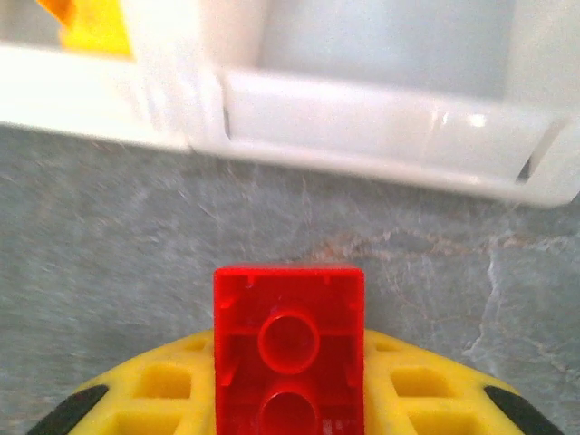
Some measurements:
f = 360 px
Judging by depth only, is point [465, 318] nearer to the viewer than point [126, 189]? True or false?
true
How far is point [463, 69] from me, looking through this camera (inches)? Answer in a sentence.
It's about 5.5 in away.
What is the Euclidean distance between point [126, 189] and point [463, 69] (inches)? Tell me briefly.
Approximately 5.8 in.
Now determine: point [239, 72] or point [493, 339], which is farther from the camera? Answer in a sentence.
Point [493, 339] is further.
